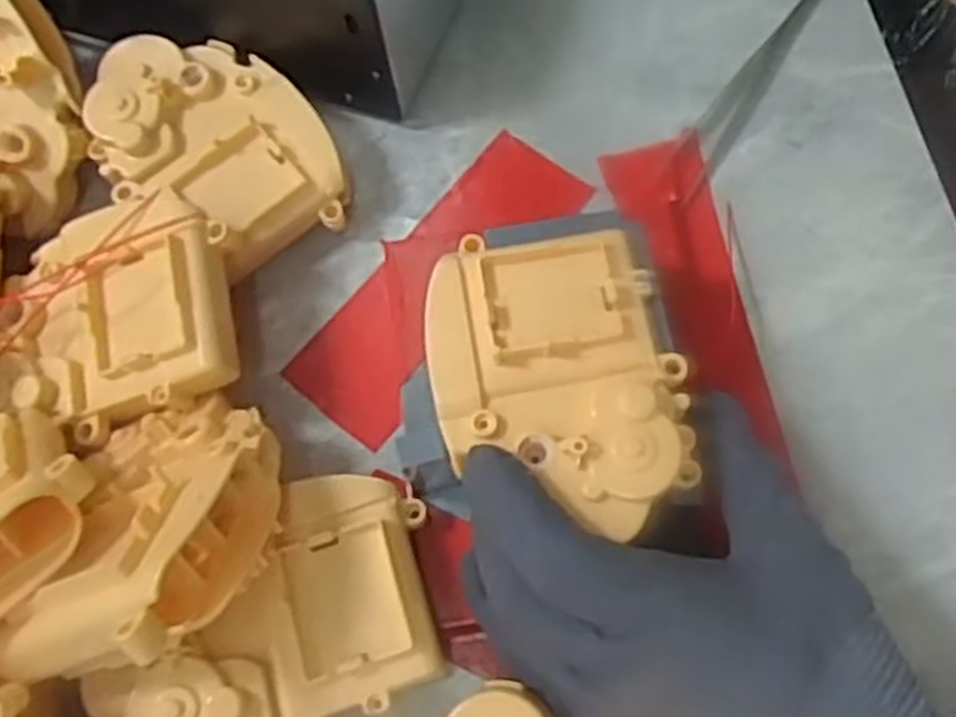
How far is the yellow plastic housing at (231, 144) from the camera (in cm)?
36.2
